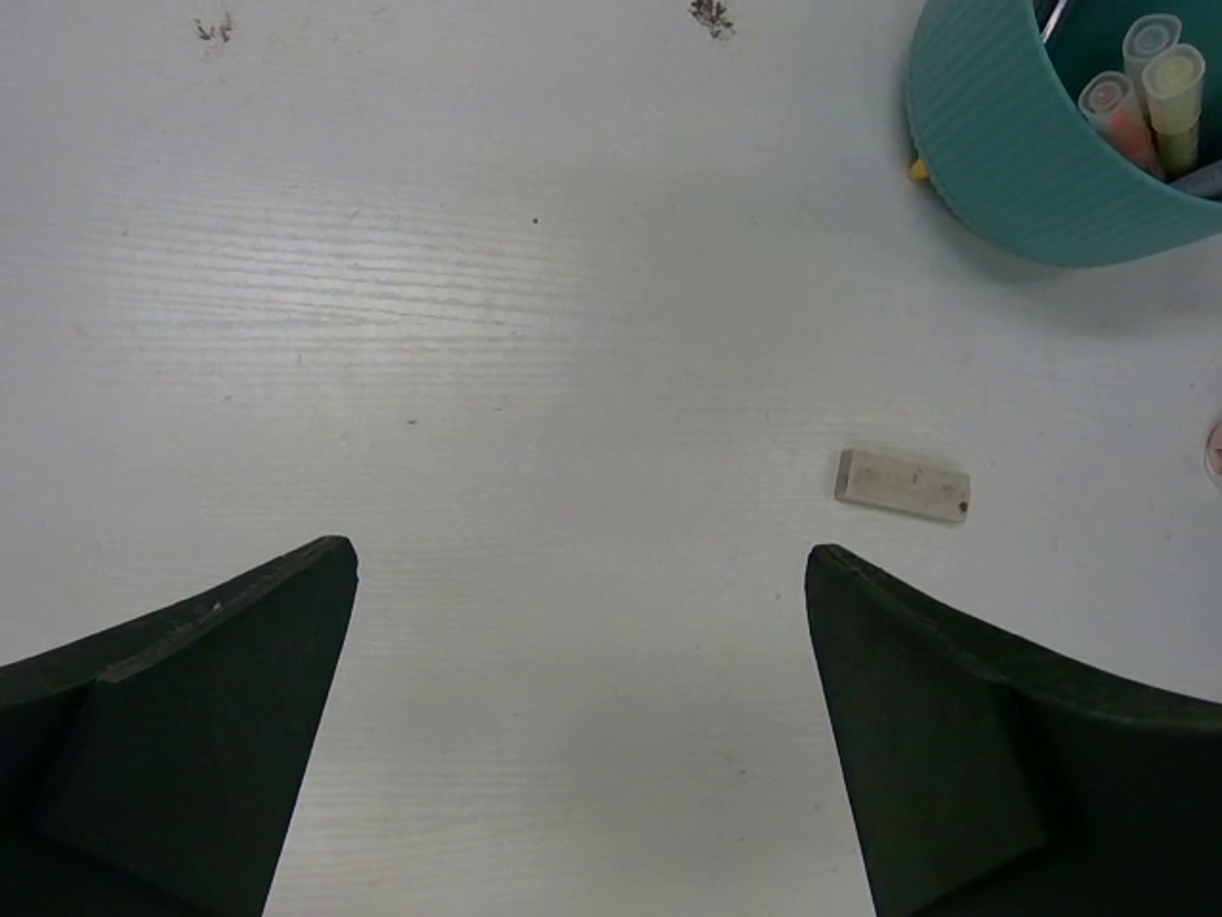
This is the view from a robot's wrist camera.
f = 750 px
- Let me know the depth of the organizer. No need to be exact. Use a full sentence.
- The camera is separated from the organizer by 26 cm.
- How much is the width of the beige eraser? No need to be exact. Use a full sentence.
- To fit around the beige eraser, the fingers should spread 2 cm.
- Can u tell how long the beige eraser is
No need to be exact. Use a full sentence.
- At full length, the beige eraser measures close to 6 cm.
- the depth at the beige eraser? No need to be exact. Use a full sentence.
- Along the camera's viewing axis, the beige eraser is 30 cm out.
